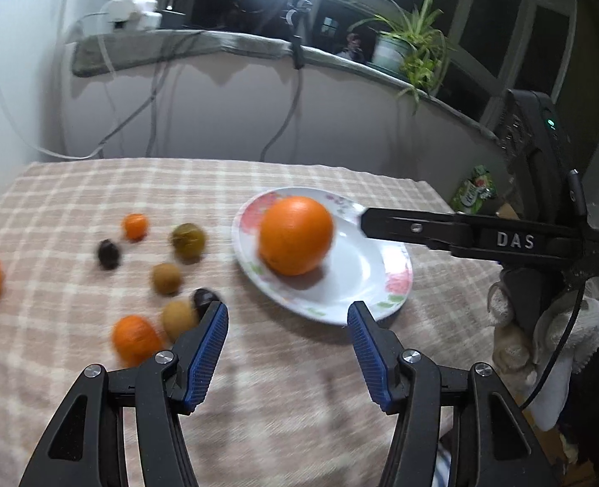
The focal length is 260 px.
> Point (333, 415) vs point (143, 263), which is nearer the lens?
point (333, 415)
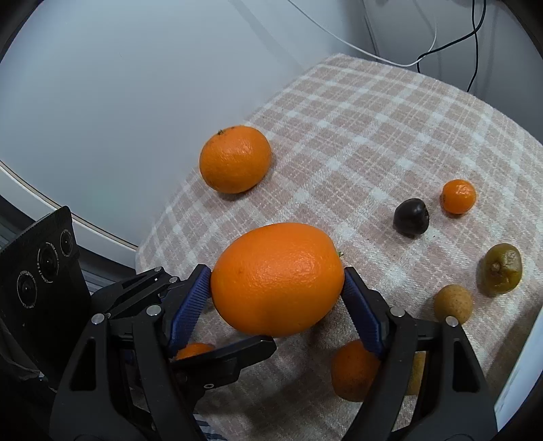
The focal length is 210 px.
> Point (151, 314) vs point (125, 79), which is nearer the lens?
point (151, 314)
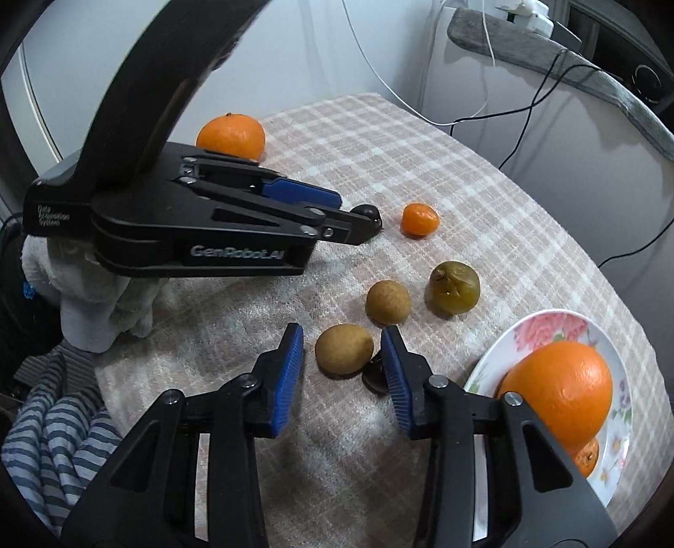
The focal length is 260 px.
> Point (198, 129) vs point (177, 441), which is nearer the lens?
point (177, 441)
